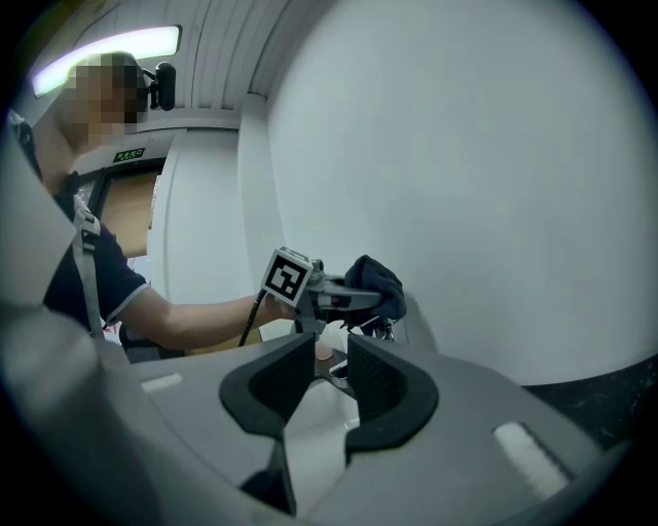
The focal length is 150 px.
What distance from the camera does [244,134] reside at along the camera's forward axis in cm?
83.3

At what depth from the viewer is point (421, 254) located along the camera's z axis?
26.1cm

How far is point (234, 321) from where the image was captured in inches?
9.90

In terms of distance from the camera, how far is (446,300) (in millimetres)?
226

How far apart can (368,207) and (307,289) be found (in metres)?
0.24

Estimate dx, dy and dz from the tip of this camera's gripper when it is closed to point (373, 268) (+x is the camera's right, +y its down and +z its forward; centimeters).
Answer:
(7.7, -3.5, 13.7)

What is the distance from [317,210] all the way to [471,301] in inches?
19.02

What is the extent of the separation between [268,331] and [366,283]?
1.832ft

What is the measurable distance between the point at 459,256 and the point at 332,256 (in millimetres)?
336

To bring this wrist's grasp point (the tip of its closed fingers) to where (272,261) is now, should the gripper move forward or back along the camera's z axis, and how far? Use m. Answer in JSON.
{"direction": "forward", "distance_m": 0.103}

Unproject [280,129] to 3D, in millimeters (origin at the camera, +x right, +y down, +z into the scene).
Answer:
(-299, -768, 750)

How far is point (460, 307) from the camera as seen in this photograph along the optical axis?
20.6cm

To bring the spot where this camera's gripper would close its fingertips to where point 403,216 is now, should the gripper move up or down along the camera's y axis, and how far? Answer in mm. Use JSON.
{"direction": "up", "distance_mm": 134}

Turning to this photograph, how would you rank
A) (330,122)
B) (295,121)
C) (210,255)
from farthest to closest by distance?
(210,255) → (295,121) → (330,122)

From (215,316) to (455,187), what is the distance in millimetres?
476

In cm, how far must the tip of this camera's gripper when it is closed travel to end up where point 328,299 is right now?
11.9

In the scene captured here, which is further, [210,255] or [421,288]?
[210,255]

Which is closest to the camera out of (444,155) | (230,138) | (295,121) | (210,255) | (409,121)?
(444,155)

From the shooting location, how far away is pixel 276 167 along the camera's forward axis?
2.678ft

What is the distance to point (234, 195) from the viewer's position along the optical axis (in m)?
1.02

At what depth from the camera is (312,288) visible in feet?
0.74

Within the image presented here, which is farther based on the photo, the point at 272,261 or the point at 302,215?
the point at 302,215

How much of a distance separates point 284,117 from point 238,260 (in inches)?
36.47

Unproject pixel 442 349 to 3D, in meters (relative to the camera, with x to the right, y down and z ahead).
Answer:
(0.212, 0.173, 0.228)

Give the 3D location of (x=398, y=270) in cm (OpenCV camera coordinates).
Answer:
(14.1, 2.7, 30.3)

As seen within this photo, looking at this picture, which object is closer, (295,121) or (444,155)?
(444,155)

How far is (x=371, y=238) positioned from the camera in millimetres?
352
